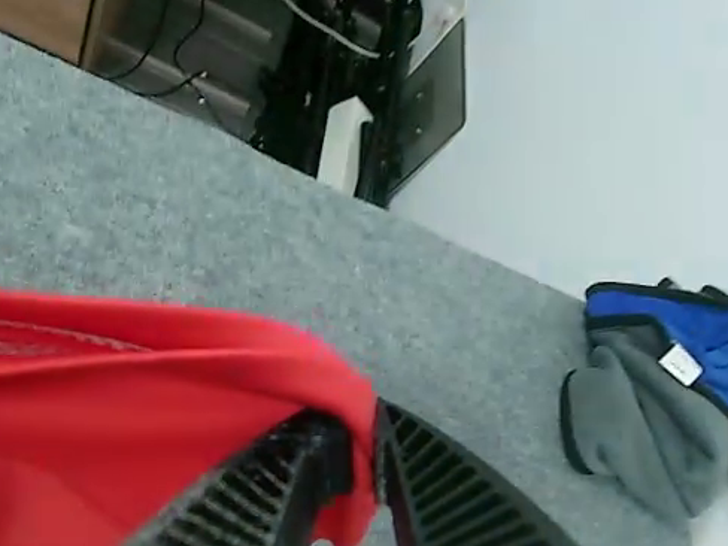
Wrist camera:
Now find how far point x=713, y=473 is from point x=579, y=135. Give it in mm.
379
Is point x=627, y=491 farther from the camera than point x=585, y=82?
nope
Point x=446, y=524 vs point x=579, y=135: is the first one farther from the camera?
nope
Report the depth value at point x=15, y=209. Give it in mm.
365
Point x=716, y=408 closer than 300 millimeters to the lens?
nope
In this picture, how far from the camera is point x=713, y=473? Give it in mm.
416
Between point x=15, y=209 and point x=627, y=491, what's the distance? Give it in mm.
412
